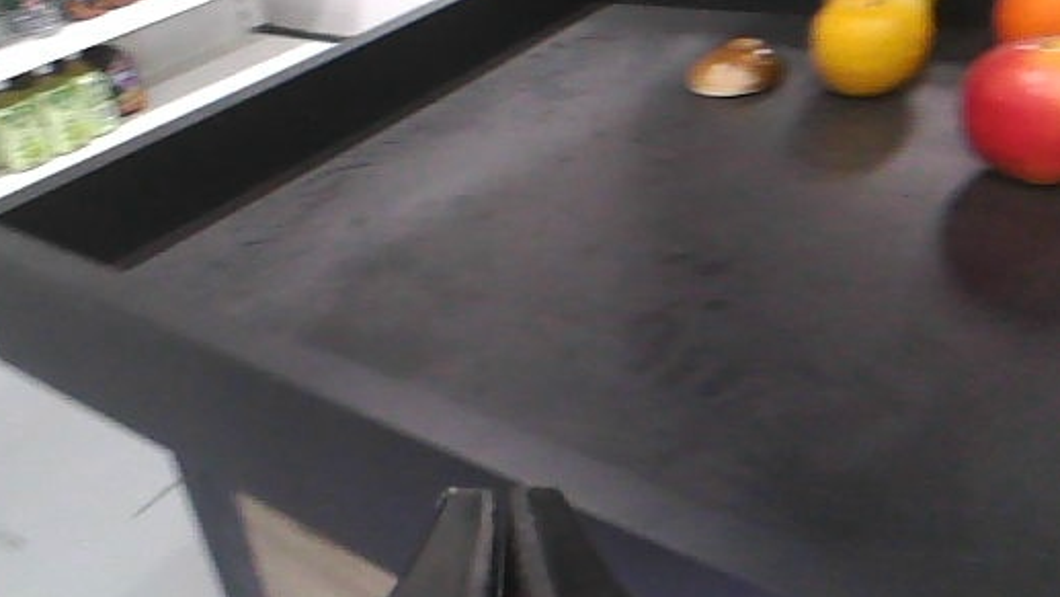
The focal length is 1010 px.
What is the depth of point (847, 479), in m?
0.443
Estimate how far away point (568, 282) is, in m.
0.614
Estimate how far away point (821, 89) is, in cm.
81.2
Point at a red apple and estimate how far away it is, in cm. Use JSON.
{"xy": [1052, 105], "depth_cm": 59.1}
